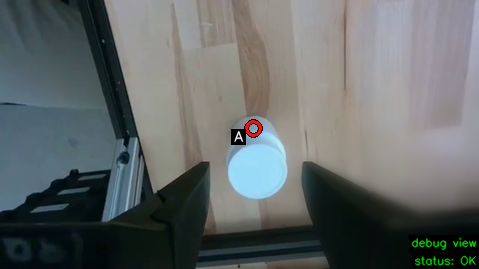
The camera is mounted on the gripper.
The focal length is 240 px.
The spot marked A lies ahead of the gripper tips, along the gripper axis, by 6.3 cm.
